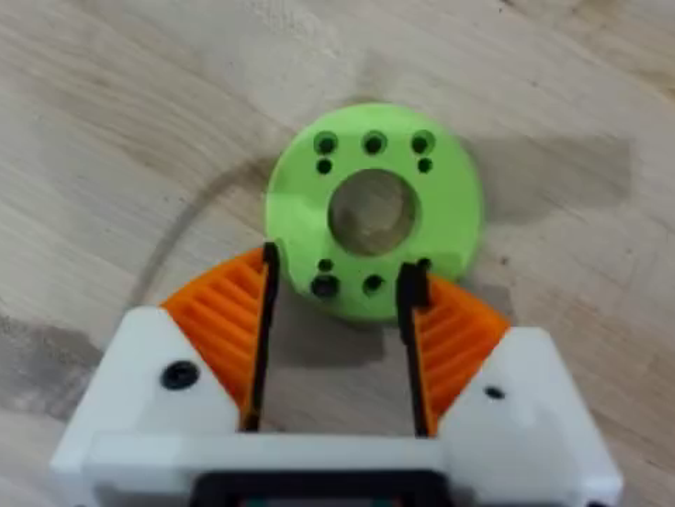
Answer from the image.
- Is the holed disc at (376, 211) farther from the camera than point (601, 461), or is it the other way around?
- The more distant is the holed disc at (376, 211).
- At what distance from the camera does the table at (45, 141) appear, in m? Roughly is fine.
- Close to 0.22 meters.
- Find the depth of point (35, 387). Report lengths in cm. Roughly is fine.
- Close to 24 centimeters.
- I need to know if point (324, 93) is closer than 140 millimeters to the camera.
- No
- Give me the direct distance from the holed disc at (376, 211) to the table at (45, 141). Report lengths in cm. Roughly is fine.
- That's roughly 15 centimeters.
